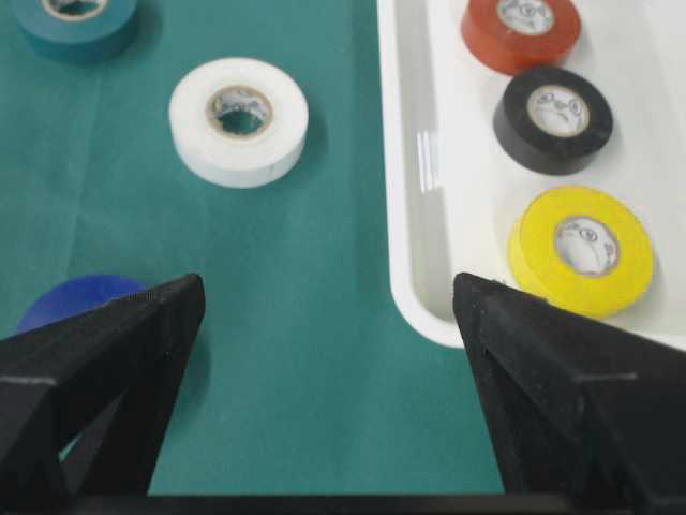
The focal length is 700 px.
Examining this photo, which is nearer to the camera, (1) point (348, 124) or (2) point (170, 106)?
(2) point (170, 106)

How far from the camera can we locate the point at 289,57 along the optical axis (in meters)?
0.425

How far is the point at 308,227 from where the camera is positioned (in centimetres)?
37.5

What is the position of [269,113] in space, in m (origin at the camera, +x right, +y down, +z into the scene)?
(-0.038, -0.085, 0.386)

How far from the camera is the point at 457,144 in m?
0.410

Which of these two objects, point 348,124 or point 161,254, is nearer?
point 161,254

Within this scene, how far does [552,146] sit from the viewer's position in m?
0.393

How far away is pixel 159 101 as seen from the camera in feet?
1.308

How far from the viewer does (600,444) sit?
86 millimetres

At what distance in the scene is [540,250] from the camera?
0.361 m

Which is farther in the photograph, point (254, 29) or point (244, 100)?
point (254, 29)

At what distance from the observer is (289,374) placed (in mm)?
338

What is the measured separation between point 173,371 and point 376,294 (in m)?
0.230

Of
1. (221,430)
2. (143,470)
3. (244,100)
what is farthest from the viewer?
(244,100)

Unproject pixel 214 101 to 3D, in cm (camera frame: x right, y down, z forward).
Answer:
(-6.8, -9.1, 38.4)

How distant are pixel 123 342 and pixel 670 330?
0.339m

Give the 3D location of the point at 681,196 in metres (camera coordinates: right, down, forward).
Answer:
(0.204, -0.042, 0.415)

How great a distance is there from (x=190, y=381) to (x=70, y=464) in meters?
0.215

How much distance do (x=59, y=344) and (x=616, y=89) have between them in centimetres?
42.6

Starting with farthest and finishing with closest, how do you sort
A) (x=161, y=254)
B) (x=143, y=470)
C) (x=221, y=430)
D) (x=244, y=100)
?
(x=244, y=100) > (x=161, y=254) > (x=221, y=430) > (x=143, y=470)

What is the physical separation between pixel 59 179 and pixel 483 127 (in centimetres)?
24.3

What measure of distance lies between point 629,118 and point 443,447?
247 millimetres

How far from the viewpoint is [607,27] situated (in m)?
0.470
